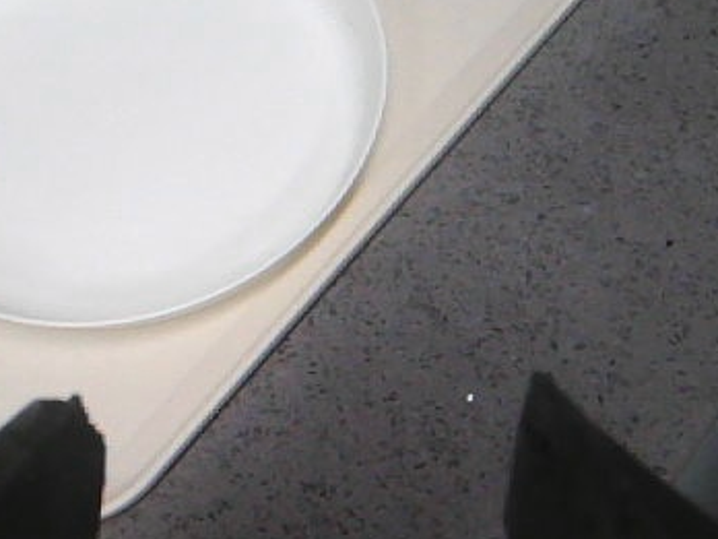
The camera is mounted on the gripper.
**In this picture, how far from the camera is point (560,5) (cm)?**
about 36.1 cm

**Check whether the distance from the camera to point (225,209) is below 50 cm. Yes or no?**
yes

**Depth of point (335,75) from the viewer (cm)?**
about 35.0 cm

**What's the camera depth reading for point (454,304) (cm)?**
about 31.6 cm

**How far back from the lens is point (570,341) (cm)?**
about 30.9 cm

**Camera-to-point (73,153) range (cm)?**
about 34.5 cm

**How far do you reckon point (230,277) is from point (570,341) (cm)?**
about 10.6 cm

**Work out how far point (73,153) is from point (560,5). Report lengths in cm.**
about 17.9 cm

